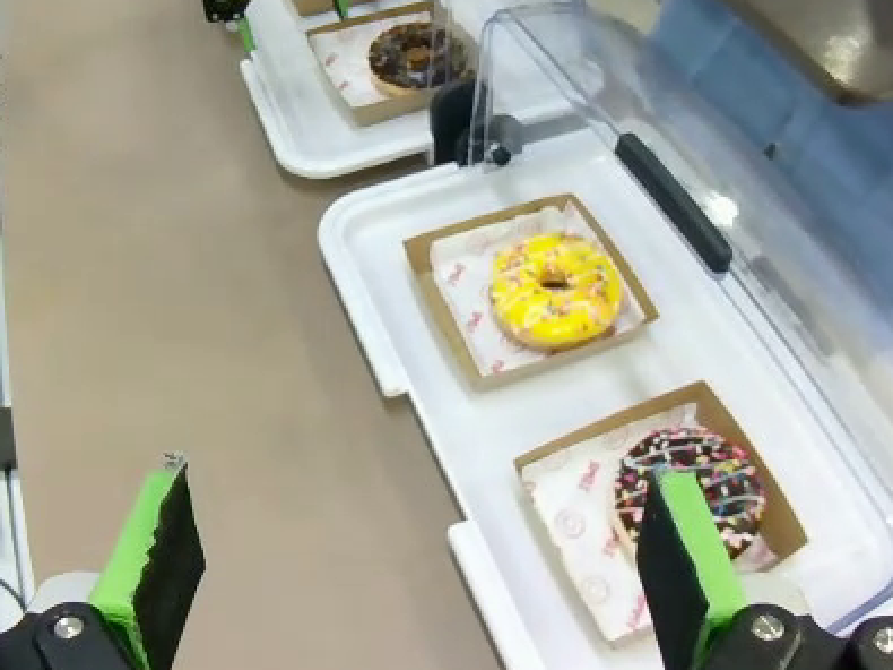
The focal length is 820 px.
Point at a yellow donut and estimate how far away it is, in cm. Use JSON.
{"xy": [555, 284], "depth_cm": 56.0}
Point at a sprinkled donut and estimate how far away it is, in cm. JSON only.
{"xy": [695, 449], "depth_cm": 45.7}
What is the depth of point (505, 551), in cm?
46.0
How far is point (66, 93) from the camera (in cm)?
79.2
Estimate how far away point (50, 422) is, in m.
0.544
